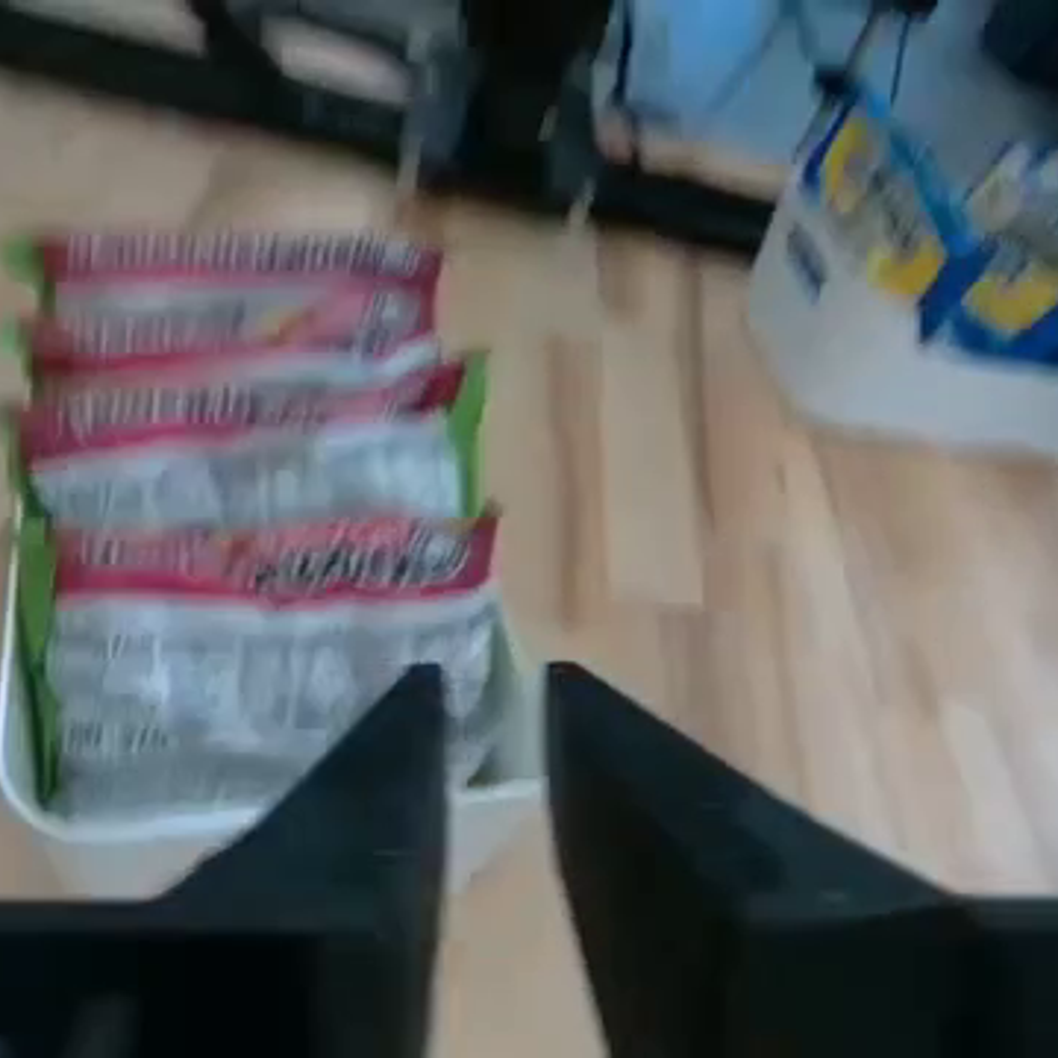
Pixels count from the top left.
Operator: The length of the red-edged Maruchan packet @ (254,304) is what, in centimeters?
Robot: It's 11.9 cm long.
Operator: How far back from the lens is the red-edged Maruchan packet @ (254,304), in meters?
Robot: The depth is 0.294 m.
